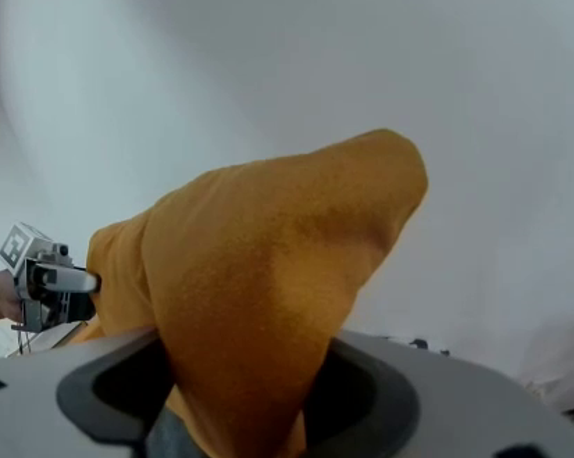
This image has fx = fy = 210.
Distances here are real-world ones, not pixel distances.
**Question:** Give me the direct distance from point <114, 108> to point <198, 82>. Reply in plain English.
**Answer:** Best guess: 22.3 centimeters.

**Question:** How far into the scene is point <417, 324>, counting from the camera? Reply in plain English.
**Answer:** Maybe 29.9 centimeters.

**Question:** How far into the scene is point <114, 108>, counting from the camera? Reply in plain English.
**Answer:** It's 27.6 centimeters away.

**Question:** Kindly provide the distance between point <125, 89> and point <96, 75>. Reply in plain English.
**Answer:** Somewhere around 11.2 centimeters.

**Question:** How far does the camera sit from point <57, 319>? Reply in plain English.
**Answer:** Roughly 18.0 centimeters.

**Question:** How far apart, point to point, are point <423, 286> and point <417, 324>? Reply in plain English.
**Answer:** Looks like 8.2 centimeters.

